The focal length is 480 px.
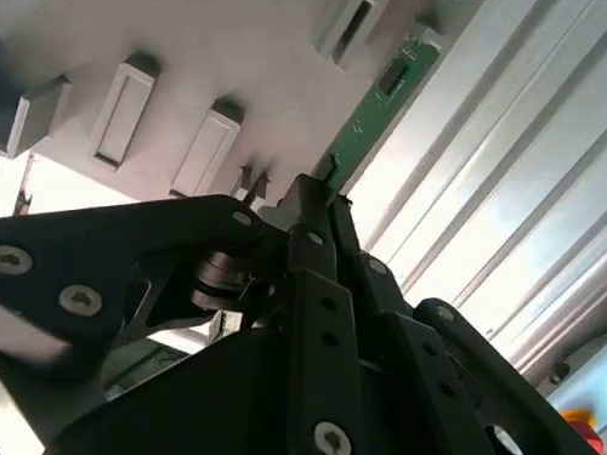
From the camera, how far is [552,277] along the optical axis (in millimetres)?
322

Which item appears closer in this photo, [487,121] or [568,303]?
[487,121]

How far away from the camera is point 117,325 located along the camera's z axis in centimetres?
7.2

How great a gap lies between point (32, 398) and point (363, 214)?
0.242 metres

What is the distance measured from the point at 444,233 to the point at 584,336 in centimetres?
14.2

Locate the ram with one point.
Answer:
(381, 104)

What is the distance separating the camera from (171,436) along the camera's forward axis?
0.207 ft

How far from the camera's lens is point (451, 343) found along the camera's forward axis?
0.116 meters

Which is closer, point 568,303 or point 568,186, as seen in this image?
point 568,186

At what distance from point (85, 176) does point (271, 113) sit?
115 mm

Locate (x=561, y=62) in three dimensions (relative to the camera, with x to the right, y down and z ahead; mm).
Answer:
(133, -85, 253)

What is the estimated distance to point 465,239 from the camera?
305mm

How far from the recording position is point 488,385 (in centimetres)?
10.7

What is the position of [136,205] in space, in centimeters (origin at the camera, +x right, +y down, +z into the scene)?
(-3.5, -0.5, 9.9)

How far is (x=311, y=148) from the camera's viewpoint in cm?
26.3

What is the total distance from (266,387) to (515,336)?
1.039 feet

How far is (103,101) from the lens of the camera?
24.6 centimetres

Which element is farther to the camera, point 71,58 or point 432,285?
point 432,285
